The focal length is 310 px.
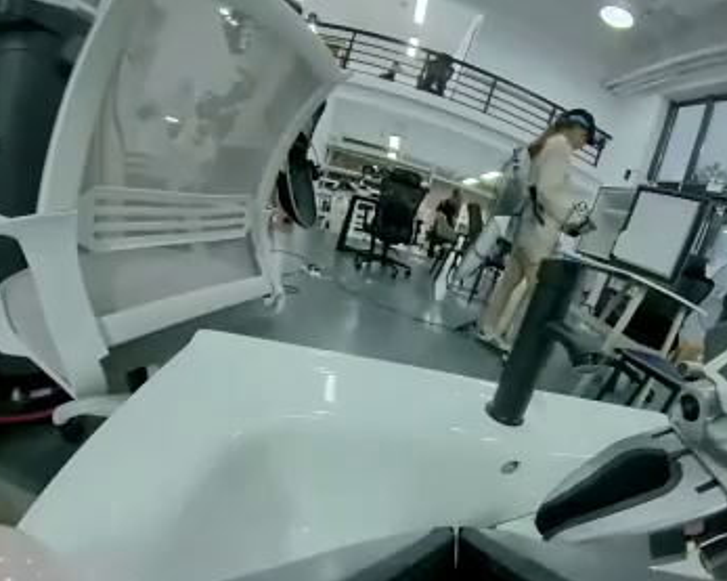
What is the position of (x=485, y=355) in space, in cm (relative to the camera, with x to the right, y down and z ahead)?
(73.5, 38.4, 181.1)

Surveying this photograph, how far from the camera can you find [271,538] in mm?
226

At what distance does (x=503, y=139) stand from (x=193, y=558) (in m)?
6.285

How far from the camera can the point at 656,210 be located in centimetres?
114.7

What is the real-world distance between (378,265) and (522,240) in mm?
2155

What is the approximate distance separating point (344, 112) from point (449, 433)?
6.168m

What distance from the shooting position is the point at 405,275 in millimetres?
3527

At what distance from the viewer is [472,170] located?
19.633 ft

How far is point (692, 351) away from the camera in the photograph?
5.540 ft

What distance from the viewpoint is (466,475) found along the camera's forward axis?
0.832ft

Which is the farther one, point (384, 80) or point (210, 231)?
point (384, 80)

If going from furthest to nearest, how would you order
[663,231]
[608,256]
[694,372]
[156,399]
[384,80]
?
1. [384,80]
2. [608,256]
3. [663,231]
4. [694,372]
5. [156,399]

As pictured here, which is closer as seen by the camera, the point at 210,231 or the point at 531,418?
the point at 531,418

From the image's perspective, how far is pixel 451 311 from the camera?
2.588 meters

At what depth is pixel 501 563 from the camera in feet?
0.191

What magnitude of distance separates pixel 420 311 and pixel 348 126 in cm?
464.4

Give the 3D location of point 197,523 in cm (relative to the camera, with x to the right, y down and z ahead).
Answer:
(-11.7, 13.9, 16.8)

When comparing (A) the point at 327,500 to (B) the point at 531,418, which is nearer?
(A) the point at 327,500

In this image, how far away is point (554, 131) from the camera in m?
1.578

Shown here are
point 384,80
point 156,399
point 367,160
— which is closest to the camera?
point 156,399

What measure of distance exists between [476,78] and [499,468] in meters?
6.555

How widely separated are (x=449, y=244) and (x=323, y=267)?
1.676m

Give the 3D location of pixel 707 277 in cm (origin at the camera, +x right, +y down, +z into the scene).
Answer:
(229.2, -25.5, 141.7)
